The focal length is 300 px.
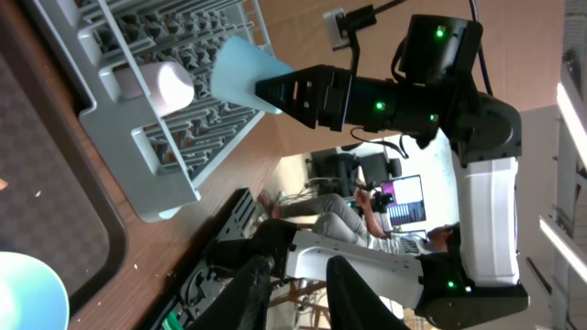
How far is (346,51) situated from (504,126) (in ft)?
1.970

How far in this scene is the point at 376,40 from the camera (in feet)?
2.640

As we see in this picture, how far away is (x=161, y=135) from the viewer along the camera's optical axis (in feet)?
1.140

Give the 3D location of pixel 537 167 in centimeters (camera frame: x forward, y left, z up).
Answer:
(373.1, -306.7, -2.1)

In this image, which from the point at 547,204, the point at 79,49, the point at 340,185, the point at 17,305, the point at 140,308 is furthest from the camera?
the point at 547,204

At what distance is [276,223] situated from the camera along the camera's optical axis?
481 mm

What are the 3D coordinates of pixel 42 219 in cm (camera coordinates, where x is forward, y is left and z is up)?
(29.2, 25.1, -5.4)

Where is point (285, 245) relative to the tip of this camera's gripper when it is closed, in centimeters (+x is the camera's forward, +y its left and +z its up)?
(34.8, 1.4, -8.5)

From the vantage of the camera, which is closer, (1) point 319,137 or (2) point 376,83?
(2) point 376,83

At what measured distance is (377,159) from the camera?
3.267 m

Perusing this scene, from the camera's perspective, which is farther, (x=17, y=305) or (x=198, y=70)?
(x=198, y=70)

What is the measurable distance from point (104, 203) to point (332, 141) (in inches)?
28.64

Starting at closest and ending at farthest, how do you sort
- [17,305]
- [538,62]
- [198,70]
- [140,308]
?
[17,305] → [140,308] → [198,70] → [538,62]

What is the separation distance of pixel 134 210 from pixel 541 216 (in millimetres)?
5046

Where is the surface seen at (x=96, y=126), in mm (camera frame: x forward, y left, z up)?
(346, 233, 45)

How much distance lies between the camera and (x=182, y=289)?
1.401 ft

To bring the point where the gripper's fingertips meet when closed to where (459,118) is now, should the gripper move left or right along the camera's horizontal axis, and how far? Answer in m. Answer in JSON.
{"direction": "right", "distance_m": 0.172}

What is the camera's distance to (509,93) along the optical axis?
31.18 inches

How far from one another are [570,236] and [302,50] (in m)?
4.538

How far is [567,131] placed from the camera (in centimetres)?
341.1

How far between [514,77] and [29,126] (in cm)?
98.7

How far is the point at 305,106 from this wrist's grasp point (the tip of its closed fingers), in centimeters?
24.1

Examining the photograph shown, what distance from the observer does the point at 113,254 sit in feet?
1.160

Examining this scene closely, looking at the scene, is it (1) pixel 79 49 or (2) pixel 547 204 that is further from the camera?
(2) pixel 547 204

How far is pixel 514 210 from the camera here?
1.074ft

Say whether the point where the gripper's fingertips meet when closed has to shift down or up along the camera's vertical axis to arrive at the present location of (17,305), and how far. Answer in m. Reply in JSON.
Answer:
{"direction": "down", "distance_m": 0.087}

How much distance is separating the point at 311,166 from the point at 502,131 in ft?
10.648
